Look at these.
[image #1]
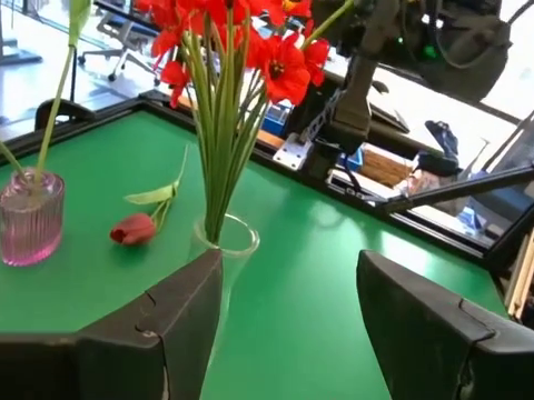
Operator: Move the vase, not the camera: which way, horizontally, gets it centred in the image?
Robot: Right.
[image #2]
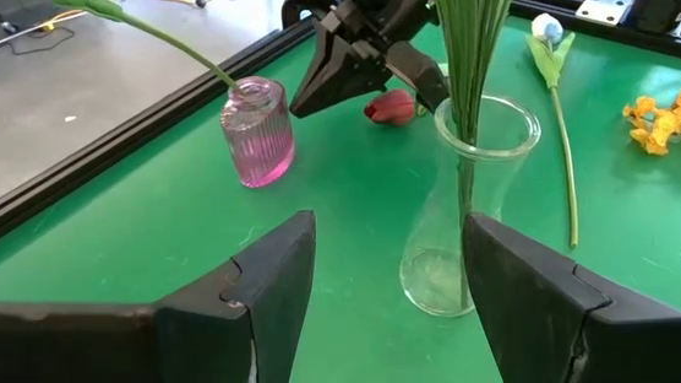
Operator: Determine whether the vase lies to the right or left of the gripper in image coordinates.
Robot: Right.
